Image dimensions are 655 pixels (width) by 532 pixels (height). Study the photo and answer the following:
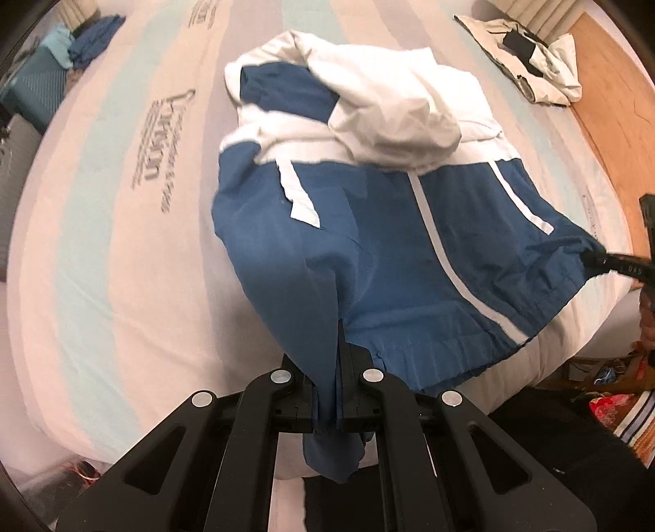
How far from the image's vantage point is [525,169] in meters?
0.343

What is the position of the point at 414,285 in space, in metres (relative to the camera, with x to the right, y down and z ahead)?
(0.100, 0.018, 0.272)

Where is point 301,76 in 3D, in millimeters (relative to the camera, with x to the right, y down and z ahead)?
(-37, -294, 302)

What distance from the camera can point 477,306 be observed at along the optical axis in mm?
275

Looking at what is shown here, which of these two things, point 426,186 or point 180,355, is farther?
point 426,186

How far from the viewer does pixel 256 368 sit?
242 millimetres

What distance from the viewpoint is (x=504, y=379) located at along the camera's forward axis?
0.904ft

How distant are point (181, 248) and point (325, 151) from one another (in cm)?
21.1

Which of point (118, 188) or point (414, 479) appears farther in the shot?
point (118, 188)

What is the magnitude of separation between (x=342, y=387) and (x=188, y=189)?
301 millimetres

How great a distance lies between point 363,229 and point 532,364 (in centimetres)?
35.6

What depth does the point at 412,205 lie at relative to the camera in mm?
301

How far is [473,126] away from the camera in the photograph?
35.4 centimetres

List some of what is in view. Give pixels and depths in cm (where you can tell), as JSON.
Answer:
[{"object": "striped bed sheet", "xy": [122, 245], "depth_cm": 24.8}, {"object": "teal suitcase", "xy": [37, 86]}, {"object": "wooden floor", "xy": [613, 122]}]

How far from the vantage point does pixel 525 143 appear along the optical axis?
0.388 metres

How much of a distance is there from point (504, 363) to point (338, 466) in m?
0.315

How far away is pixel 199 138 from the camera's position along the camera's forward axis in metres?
0.296
